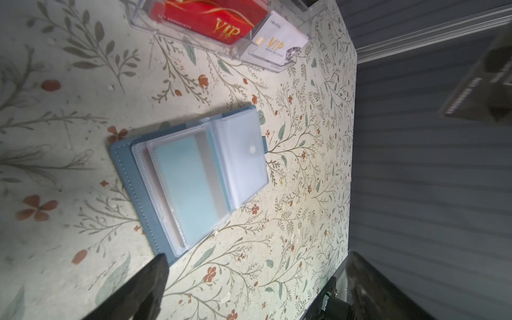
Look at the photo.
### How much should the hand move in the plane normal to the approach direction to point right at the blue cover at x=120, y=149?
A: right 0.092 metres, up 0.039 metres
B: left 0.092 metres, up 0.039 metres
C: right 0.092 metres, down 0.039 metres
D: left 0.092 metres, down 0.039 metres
B: left 0.092 metres, up 0.039 metres

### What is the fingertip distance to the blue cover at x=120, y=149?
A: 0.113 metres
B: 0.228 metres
A: 0.113 metres

